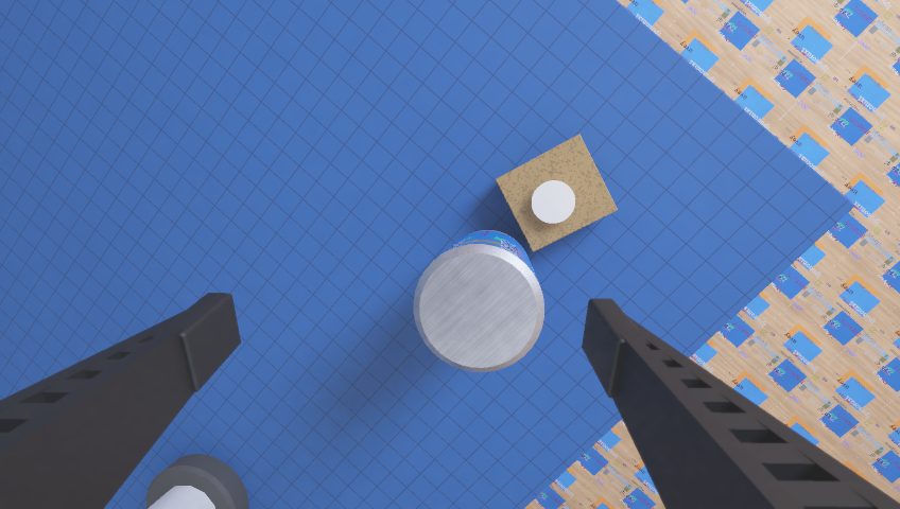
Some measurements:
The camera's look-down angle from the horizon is 80 degrees.
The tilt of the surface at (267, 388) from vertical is 90 degrees.
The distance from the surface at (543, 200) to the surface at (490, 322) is 0.113 metres.
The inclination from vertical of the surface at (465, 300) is 90 degrees.
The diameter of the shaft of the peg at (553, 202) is 0.029 metres.
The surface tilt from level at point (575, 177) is 0 degrees.
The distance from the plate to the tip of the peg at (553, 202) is 0.007 metres.
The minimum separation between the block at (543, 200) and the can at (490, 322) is 0.005 metres.
